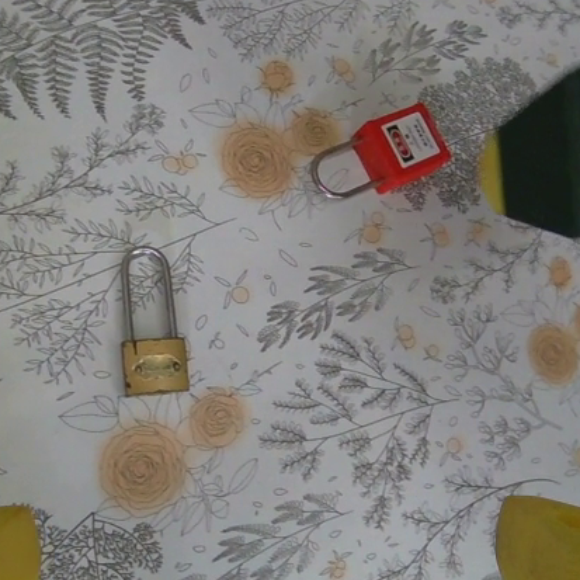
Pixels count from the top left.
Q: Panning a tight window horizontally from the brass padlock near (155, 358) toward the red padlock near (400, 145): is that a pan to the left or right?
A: Right.
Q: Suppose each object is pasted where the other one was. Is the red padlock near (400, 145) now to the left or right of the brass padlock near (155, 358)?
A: Left.
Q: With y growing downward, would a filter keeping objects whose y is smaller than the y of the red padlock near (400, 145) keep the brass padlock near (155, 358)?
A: No.
